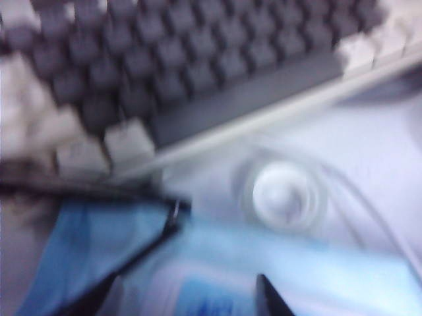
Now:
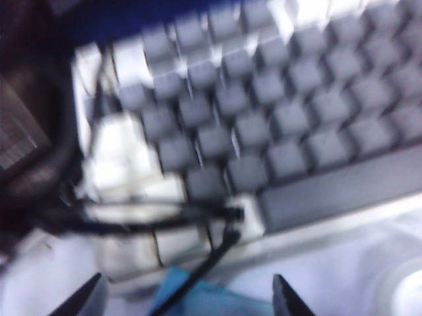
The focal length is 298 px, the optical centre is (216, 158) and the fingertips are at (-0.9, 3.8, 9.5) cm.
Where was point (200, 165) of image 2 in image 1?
[94, 98]
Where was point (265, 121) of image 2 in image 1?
[150, 58]
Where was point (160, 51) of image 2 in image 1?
out of view
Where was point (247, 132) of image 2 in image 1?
[135, 68]
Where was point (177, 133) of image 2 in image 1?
[69, 71]
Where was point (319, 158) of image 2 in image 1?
[195, 87]
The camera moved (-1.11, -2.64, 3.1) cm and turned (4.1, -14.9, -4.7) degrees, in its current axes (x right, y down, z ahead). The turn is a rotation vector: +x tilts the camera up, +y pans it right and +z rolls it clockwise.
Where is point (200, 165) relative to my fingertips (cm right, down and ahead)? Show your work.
Same point in image 1: (94, 98)
Lens distortion: small
Without the rotation = (94, 98) rotated by (-4.1, 14.9, 4.7) degrees = (182, 117)
Disparity in y = 117 - 165 = -48 px
Pixels from centre = 117 - 158 = -41 px
Depth = (focal length · move down - pixels from centre · move ahead) / disparity = (298 · (-2.64) - (-41) · 3.1) / (-48) = (-786.72 - (-127.1)) / (-48) = -659.62 / (-48) = 13.7 cm
Right of the camera = (x - centre x) · depth / focal length = (200 - 216) · 13.7 / 298 = -0.7 cm
Down from the camera = (y - centre y) · depth / focal length = (165 - 158) · 13.7 / 298 = 0.3 cm
From the fingertips = (right, down, depth) - fingertips = (-0.7, 0.3, 13.7) - (-0.9, 3.8, 9.5) = (0.2, -3.5, 4.2) cm
Between the fingers? no
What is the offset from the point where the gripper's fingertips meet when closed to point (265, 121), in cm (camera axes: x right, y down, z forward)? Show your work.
Same point in image 1: (150, 58)
Lens distortion: small
Without the rotation = (150, 58) rotated by (-4.1, 14.9, 4.7) degrees = (236, 81)
Disparity in y = 81 - 121 = -40 px
Pixels from centre = 81 - 158 = -77 px
Depth = (focal length · move down - pixels from centre · move ahead) / disparity = (298 · (-2.64) - (-77) · 3.1) / (-40) = (-786.72 - (-238.7)) / (-40) = -548.02 / (-40) = 13.7 cm
Right of the camera = (x - centre x) · depth / focal length = (265 - 216) · 13.7 / 298 = 2.3 cm
Down from the camera = (y - centre y) · depth / focal length = (121 - 158) · 13.7 / 298 = -1.7 cm
From the fingertips = (right, down, depth) - fingertips = (2.3, -1.7, 13.7) - (-0.9, 3.8, 9.5) = (3.2, -5.5, 4.2) cm
Between the fingers? no
